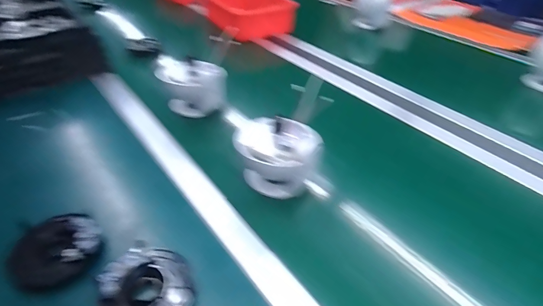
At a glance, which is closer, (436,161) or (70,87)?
(436,161)

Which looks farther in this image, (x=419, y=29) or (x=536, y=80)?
(x=419, y=29)

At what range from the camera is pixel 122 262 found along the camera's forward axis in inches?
15.08

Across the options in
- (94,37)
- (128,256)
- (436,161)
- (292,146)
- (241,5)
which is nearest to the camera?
(128,256)

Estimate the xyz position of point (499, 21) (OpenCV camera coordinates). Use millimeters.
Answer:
(824, -473, 1181)

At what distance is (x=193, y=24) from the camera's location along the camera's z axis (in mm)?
1098

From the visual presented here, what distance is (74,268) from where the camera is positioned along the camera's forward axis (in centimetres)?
39.0

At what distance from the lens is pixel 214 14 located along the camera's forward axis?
1041 millimetres

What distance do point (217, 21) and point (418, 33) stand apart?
0.663 m

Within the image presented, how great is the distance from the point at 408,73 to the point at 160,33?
0.910m

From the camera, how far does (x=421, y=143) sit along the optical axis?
1.818ft

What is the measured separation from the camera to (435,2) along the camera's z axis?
118.3 cm

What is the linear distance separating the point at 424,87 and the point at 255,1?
63.4cm

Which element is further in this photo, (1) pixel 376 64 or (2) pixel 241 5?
(1) pixel 376 64

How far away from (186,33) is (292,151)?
83.8 cm

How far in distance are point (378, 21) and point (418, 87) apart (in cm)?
27.1

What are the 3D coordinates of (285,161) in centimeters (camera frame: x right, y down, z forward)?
(1.9, 1.2, 45.2)

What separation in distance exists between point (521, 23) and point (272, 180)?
44.72 inches

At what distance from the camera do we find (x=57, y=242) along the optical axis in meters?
0.409

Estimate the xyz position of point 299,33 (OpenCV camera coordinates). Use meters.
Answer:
(0.147, -0.629, 1.716)

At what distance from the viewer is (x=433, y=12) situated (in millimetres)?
1175

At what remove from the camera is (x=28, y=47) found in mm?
692

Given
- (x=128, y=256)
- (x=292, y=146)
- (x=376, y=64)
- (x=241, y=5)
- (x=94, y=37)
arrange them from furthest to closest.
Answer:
(x=376, y=64) > (x=241, y=5) > (x=94, y=37) > (x=292, y=146) > (x=128, y=256)
